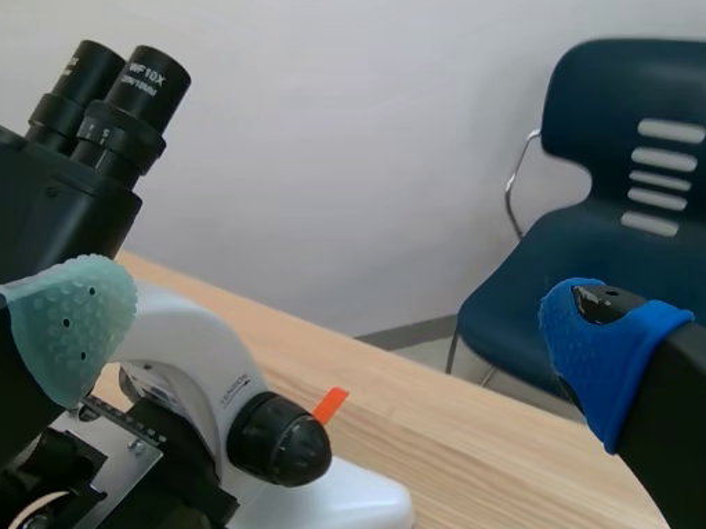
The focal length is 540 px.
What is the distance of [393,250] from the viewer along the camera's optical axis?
4.393 ft

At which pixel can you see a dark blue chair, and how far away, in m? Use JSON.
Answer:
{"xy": [644, 217], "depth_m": 1.095}

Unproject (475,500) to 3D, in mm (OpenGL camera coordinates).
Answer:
(101, -194, -432)

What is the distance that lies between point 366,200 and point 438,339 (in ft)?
1.769

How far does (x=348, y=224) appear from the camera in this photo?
4.164 feet

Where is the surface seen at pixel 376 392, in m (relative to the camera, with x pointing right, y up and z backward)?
(0.023, -0.128, -0.533)

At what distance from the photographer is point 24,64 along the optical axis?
3.199 ft

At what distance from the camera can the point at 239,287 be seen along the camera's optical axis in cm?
134.3

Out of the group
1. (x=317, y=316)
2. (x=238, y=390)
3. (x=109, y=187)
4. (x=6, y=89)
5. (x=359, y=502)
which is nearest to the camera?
(x=109, y=187)

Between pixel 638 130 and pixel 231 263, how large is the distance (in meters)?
0.908

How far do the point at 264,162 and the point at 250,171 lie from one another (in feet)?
0.122

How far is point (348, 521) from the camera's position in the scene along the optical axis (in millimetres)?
390

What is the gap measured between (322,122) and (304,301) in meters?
0.491

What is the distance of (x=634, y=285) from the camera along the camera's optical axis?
3.232 feet

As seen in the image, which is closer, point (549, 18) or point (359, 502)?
point (359, 502)

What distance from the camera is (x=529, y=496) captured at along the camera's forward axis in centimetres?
42.7

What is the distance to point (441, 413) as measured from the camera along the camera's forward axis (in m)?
0.502

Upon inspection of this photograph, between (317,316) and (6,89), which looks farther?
(317,316)
